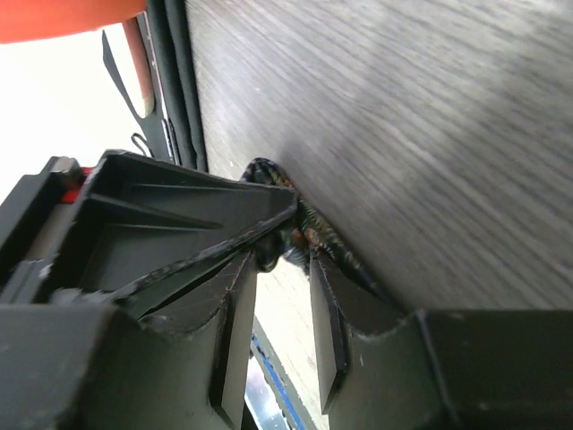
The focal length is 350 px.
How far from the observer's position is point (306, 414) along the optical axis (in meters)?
0.306

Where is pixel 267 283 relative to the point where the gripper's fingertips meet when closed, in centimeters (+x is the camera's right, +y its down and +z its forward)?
(-1.3, 3.3, 11.3)

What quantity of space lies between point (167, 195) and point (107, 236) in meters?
0.029

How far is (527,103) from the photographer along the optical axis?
0.201ft

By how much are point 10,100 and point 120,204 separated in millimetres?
634

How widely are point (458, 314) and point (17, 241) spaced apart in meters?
0.139

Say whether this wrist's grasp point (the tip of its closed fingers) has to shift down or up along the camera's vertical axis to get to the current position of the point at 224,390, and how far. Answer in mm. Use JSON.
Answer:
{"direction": "down", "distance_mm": 20}

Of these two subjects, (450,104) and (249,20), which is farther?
(249,20)

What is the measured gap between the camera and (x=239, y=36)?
0.506 ft

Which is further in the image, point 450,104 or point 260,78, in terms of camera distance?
point 260,78

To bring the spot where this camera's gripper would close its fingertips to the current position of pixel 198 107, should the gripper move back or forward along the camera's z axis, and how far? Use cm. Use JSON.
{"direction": "forward", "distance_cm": 10.6}

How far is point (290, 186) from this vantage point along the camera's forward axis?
0.157 meters

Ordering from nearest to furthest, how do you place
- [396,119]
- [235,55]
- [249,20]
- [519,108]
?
[519,108] → [396,119] → [249,20] → [235,55]

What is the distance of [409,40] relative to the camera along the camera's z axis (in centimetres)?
7.8

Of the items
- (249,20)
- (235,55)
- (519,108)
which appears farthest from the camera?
(235,55)

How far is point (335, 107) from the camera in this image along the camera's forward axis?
0.112 m

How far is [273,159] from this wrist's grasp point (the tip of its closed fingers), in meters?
0.049

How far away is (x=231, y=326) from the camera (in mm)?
84

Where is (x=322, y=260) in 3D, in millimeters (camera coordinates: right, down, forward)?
(12, 16, 126)

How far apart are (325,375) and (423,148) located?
0.197ft

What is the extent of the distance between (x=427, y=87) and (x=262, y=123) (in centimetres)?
9.9

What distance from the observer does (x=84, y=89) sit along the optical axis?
631 mm

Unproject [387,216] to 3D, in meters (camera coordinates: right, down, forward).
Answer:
(0.030, 0.001, 0.108)

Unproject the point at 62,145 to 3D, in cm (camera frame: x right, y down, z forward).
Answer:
(-44.3, -13.5, 68.2)

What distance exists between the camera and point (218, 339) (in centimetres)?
7.0

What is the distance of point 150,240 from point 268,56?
0.087 metres

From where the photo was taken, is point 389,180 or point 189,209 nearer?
point 389,180
